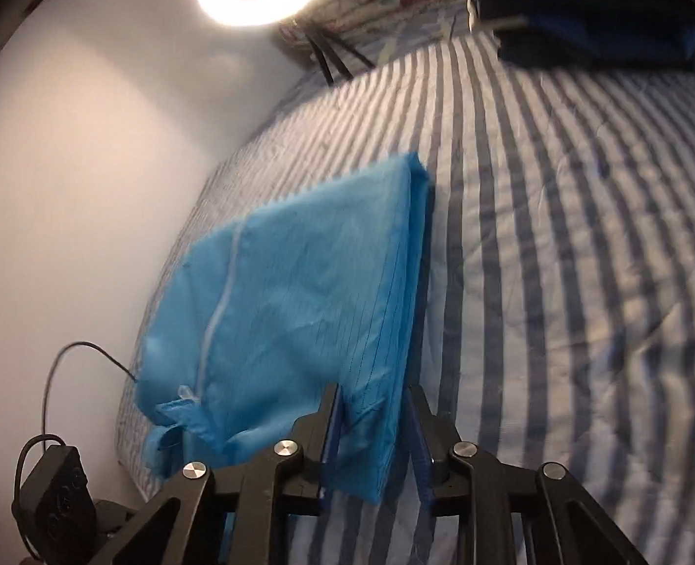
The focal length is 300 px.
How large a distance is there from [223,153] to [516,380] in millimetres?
784

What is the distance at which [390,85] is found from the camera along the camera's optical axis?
36.2 centimetres

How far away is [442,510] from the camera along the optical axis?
0.060m

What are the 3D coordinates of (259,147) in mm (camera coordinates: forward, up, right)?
(572, 287, -187)

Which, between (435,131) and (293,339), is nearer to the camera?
(293,339)

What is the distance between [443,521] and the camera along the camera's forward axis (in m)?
0.100

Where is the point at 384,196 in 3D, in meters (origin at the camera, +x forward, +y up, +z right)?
(0.167, 0.049, 0.020)

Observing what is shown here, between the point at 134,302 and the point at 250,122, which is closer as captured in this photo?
the point at 134,302

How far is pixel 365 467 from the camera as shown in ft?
0.353

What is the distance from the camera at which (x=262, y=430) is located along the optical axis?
0.144 meters

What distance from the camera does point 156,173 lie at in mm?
540

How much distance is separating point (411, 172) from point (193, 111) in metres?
0.720

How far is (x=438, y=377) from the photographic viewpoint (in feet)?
0.475

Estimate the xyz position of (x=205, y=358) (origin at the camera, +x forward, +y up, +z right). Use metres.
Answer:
(0.202, -0.054, -0.107)

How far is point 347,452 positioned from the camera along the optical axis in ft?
0.364

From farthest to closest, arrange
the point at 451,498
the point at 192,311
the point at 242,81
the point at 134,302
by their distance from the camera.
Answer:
the point at 242,81 > the point at 134,302 > the point at 192,311 > the point at 451,498

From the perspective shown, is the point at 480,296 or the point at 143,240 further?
the point at 143,240

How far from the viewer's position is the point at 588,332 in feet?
0.346

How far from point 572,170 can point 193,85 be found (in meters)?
0.855

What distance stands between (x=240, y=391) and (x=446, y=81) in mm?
369

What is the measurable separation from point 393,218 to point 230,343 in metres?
0.132

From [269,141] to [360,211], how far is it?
481mm

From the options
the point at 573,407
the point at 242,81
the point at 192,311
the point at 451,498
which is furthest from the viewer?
the point at 242,81
